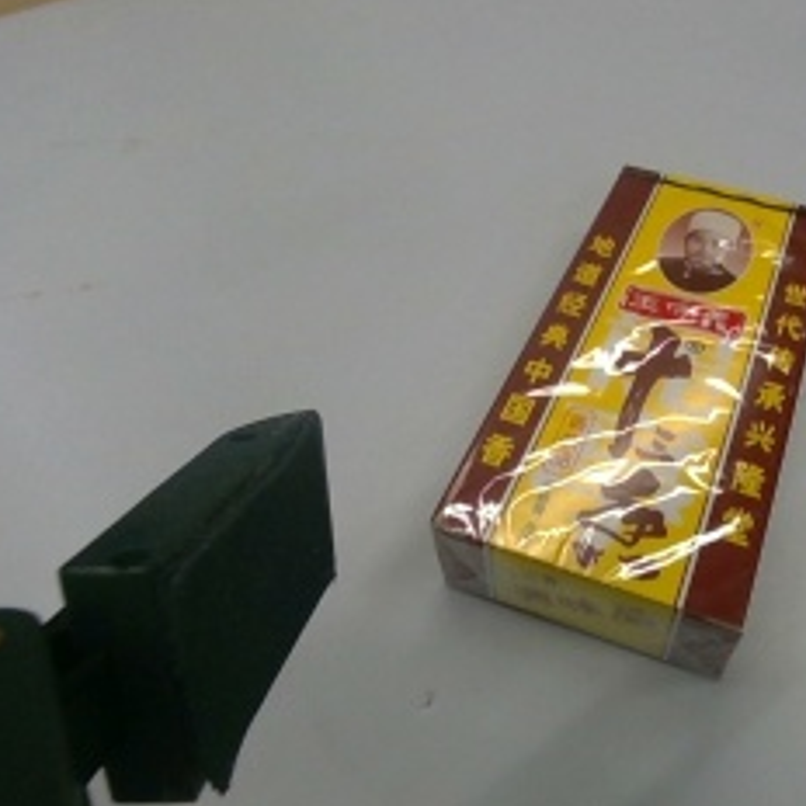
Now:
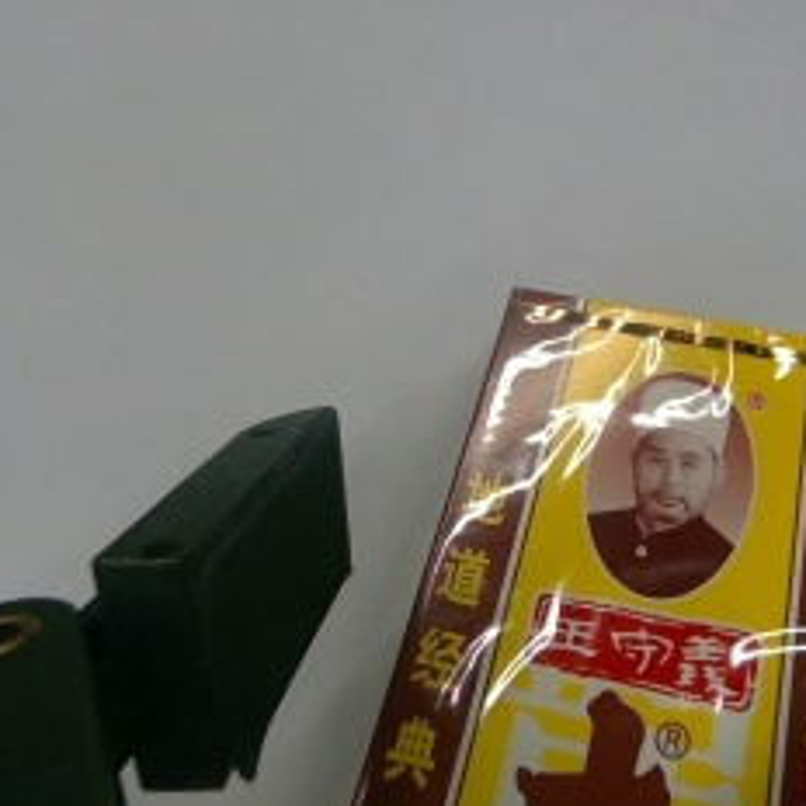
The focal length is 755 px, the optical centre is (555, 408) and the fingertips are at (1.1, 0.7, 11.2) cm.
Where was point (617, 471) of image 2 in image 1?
[675, 243]
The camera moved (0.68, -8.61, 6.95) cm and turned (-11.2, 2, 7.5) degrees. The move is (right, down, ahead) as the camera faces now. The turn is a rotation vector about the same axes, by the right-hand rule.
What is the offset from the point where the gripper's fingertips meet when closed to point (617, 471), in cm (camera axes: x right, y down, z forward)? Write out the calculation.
In image 1: (675, 243)
Lens distortion: small
Without the rotation = (675, 243) rotated by (11.2, -2, -7.5) degrees = (621, 67)
Shift in y = 67 - 471 = -404 px
Pixels from centre = 67 - 408 = -341 px
Depth = (focal length · move down - pixels from centre · move ahead) / shift = (755 · (-8.61) - (-341) · 6.95) / (-404) = (-6500.55 - (-2369.95)) / (-404) = -4130.6 / (-404) = 10.2 cm
Right of the camera = (x - centre x) · depth / focal length = (617 - 555) · 10.2 / 755 = 0.8 cm
Down from the camera = (y - centre y) · depth / focal length = (471 - 408) · 10.2 / 755 = 0.9 cm
From the fingertips = (right, down, depth) - fingertips = (0.8, 0.9, 10.2) - (1.1, 0.7, 11.2) = (-0.3, 0.2, -1.0) cm
Is that point where the fingertips would close? yes
